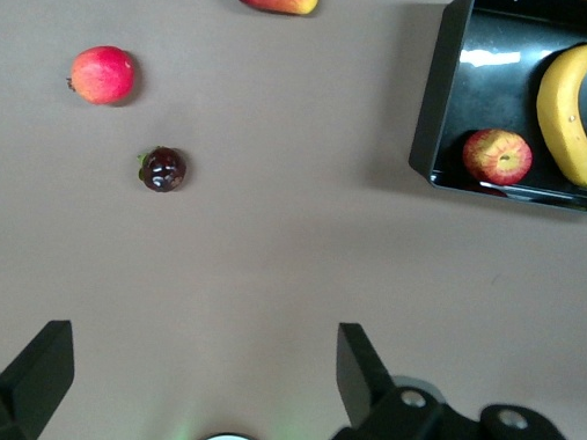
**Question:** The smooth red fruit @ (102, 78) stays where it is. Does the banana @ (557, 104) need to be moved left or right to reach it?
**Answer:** Left.

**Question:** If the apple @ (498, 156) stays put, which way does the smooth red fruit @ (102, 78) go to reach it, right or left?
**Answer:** Right.

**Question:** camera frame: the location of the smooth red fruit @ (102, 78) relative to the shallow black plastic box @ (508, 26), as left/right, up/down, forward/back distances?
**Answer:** 52.6 cm left; 7.6 cm down; 3.0 cm back.

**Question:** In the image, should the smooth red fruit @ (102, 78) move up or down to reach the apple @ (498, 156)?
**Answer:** Down.

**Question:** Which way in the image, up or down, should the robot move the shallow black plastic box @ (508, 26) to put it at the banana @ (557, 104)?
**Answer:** Down.

